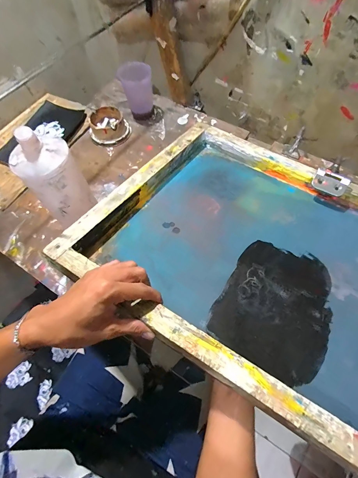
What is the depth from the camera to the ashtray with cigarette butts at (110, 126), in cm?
66.4
